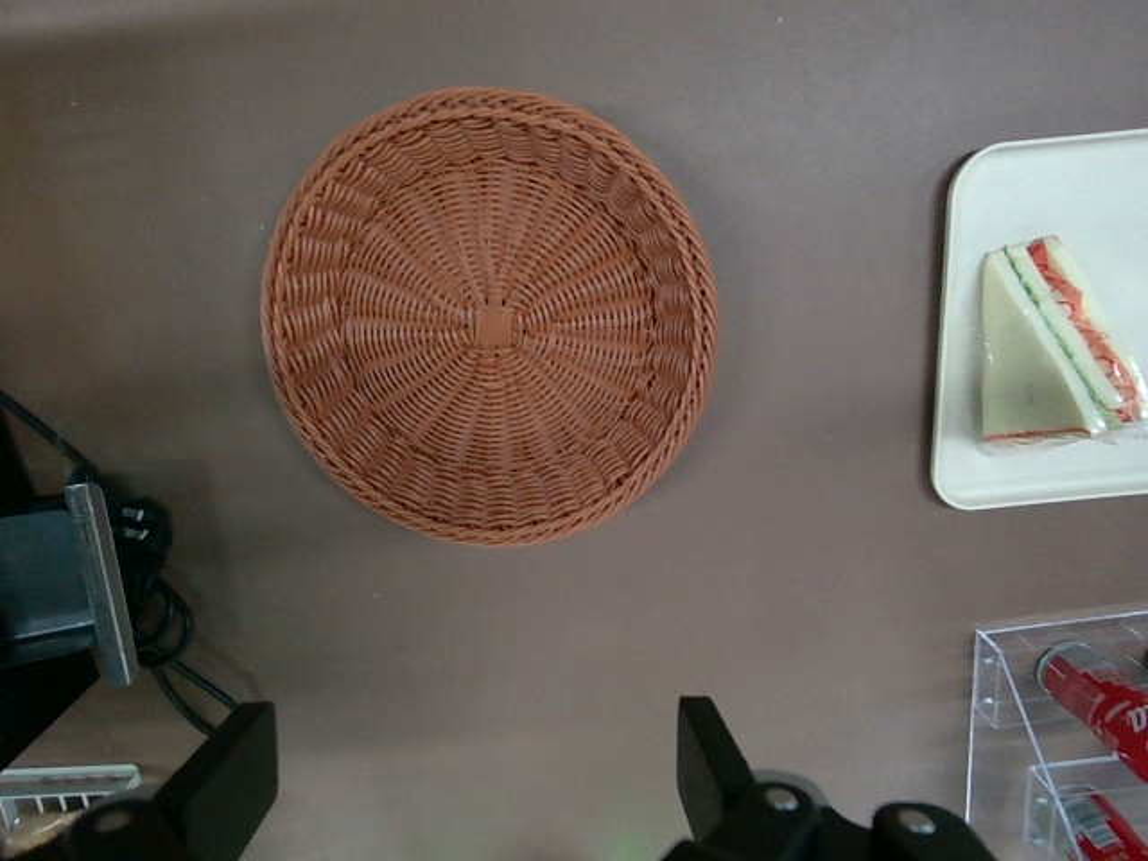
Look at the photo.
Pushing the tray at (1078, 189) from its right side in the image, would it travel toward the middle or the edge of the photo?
the middle
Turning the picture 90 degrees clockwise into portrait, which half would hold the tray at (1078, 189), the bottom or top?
bottom
